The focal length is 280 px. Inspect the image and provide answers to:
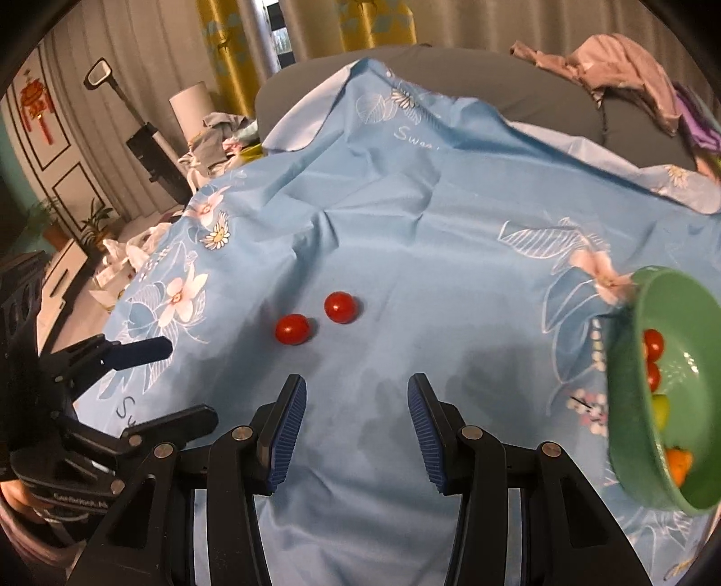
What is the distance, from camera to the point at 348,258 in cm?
28.7

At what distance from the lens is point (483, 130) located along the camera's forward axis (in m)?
0.372

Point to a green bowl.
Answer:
(631,383)

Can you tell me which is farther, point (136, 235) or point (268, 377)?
point (136, 235)

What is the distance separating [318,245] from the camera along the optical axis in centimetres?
28.7

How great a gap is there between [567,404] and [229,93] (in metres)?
1.353

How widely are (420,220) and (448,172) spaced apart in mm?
164

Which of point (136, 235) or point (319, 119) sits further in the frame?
point (136, 235)

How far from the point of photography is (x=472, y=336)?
21.1cm

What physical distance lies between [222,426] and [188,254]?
258 millimetres

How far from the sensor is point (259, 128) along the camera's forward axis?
0.549 metres

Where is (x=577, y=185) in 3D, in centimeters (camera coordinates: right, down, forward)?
(34.7, -19.6, 30.7)

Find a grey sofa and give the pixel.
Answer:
(451, 77)

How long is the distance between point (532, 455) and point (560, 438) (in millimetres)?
110

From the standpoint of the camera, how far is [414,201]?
28.5cm

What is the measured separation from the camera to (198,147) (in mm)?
530

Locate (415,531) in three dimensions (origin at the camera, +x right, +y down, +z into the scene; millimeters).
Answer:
(33, 131, 123)

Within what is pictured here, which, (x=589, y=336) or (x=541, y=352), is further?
(x=541, y=352)

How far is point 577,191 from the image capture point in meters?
0.298
